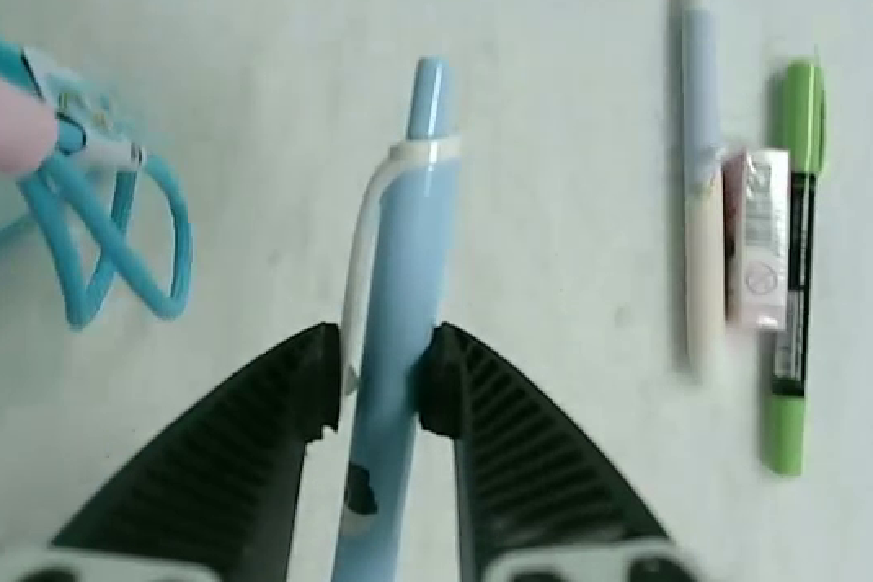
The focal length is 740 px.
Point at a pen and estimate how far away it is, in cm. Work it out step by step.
Position in the image: (402, 242)
Endpoints: (342, 343), (421, 355)
Apparent size = sqrt((421 - 342)^2 + (355 - 343)^2) = 80 px
True size: about 1.5 cm
Distance = focal length * true size / apparent size = 740 * 1.5 / 80 = 13.9 cm
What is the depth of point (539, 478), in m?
0.097
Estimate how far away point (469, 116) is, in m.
0.279
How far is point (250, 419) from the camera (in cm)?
11.1
